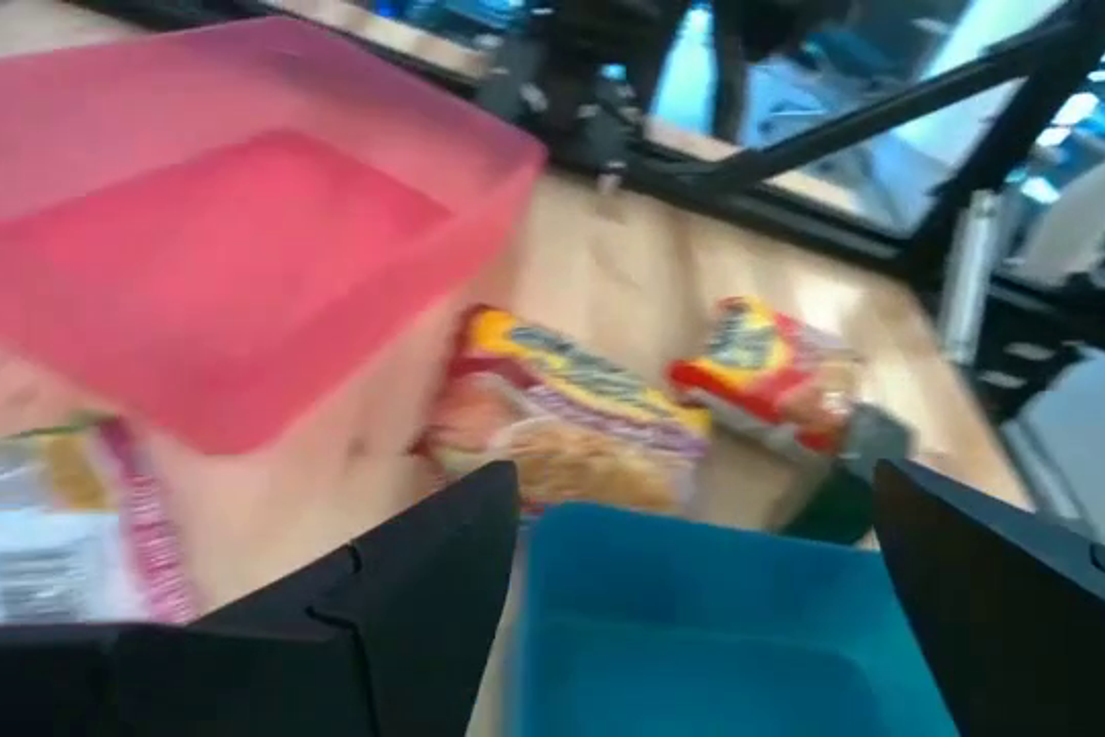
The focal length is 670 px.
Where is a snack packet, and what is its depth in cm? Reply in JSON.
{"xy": [545, 408], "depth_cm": 27.8}
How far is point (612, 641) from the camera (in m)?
0.27
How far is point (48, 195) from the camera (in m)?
0.31
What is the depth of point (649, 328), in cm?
43.2
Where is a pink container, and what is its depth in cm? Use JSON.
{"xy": [258, 201], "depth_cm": 37.5}
